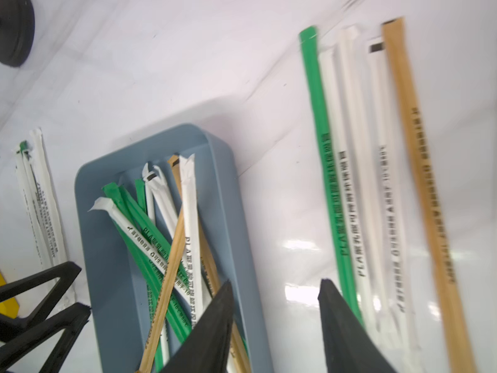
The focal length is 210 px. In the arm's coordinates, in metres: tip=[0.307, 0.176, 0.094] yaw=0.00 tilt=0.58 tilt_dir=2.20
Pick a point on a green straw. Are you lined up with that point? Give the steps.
Green straw: at (309, 34)
Spot straight below the gripper: (313, 247)
Gap right in the image ≈ -0.004 m
Gap up in the image ≈ 0.164 m
Image right, in the arm's axes = (cos(yaw), sin(yaw)) = (cos(0.00), sin(0.00)) = (1.000, 0.000)
Image up, in the arm's axes = (-sin(yaw), cos(yaw)) = (0.000, 1.000)
Move = gap right × image right + gap up × image up = -0.004 × (1.000, 0.000) + 0.164 × (0.000, 1.000) = (-0.004, 0.164) m
Goal = tip + move = (0.307, 0.176) + (-0.004, 0.164) = (0.303, 0.340) m
Length of the move = √((-0.004)² + 0.164²) = 0.164 m
Lined up (within 0.02 m)? 0.164 ≥ 0.02, so no
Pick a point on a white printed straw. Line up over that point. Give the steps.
White printed straw: at (348, 34)
Spot straight below the gripper: (313, 247)
Gap right in the image ≈ 0.026 m
Gap up in the image ≈ 0.158 m
Image right, in the arm's axes = (cos(yaw), sin(yaw)) = (cos(0.00), sin(0.00)) = (1.000, 0.000)
Image up, in the arm's axes = (-sin(yaw), cos(yaw)) = (0.000, 1.000)
Move = gap right × image right + gap up × image up = 0.026 × (1.000, 0.000) + 0.158 × (0.000, 1.000) = (0.026, 0.158) m
Goal = tip + move = (0.307, 0.176) + (0.026, 0.158) = (0.333, 0.334) m
Length of the move = √(0.026² + 0.158²) = 0.160 m
Already lined up (within 0.02 m)? 0.160 ≥ 0.02, so no
